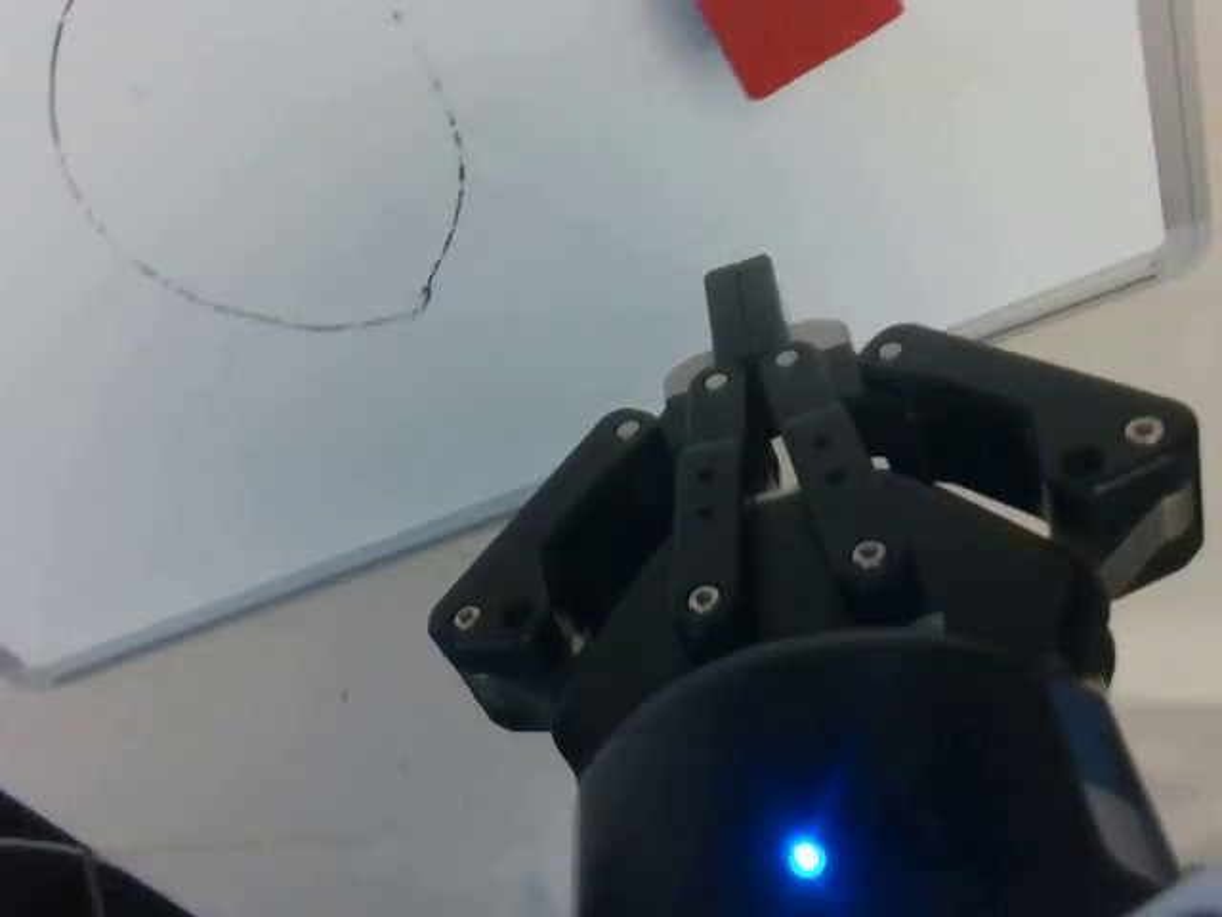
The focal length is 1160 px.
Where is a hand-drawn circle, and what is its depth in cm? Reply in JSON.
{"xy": [251, 174], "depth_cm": 40.7}
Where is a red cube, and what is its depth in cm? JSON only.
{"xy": [795, 37], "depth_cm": 33.0}
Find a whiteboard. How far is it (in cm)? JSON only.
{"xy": [230, 478], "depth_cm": 51.1}
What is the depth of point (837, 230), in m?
0.440
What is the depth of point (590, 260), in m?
0.442
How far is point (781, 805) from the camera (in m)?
0.108
